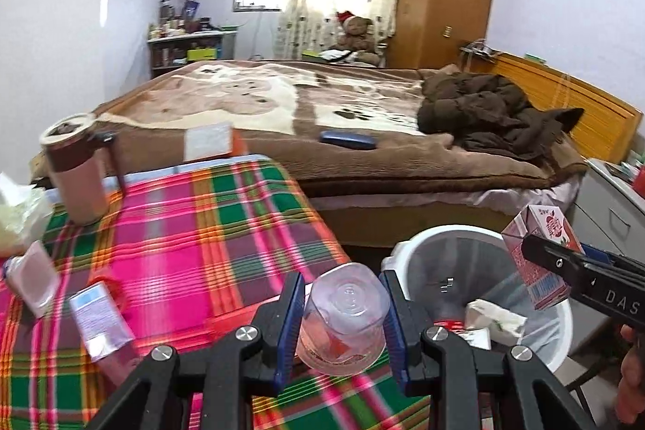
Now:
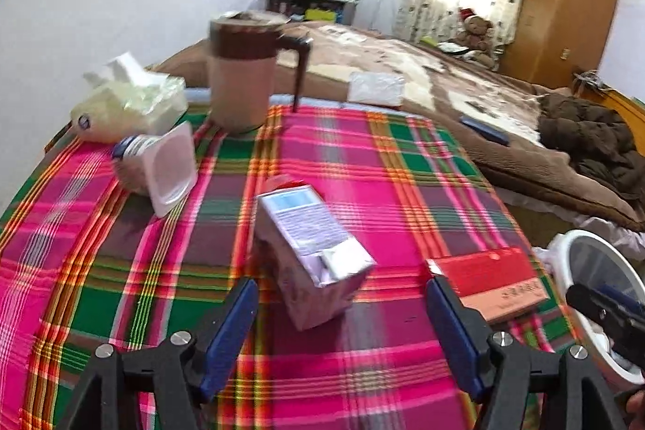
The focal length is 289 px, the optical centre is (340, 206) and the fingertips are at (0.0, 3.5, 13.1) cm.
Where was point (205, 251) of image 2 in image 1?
[67, 338]
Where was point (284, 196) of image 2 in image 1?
[84, 295]
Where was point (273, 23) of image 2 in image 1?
[84, 128]
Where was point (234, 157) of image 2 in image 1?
[84, 252]
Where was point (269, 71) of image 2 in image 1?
[93, 169]
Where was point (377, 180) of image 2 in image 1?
[188, 245]
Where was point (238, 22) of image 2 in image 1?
[57, 138]
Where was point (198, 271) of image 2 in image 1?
[65, 353]
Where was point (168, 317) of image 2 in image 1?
[55, 388]
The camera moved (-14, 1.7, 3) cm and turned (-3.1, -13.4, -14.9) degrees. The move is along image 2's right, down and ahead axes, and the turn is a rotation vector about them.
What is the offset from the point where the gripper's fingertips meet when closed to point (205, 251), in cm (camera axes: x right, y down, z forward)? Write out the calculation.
Same point in image 1: (67, 338)
Lens distortion: too large to triangulate
Estimated depth: about 18.6 cm
Right of the camera: about -9.5 cm
Down from the camera: about 3.1 cm
From the fingertips = (right, down, depth) - fingertips = (-9.5, 3.1, 18.6) - (0.0, 3.5, 13.1) = (-9.5, -0.4, 5.5) cm
Is that point where the fingertips would close? no
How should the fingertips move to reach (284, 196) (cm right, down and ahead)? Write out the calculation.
Same point in image 1: (84, 295)
Lens distortion: too large to triangulate
Estimated depth: about 16.5 cm
Right of the camera = (x - centre x) * depth / focal length = (284 - 340) * 16.5 / 289 = -3.2 cm
Down from the camera = (y - centre y) * depth / focal length = (196 - 206) * 16.5 / 289 = -0.6 cm
From the fingertips = (right, down, depth) - fingertips = (-3.2, -0.6, 16.5) - (0.0, 3.5, 13.1) = (-3.2, -4.1, 3.4) cm
Is that point where the fingertips would close? no
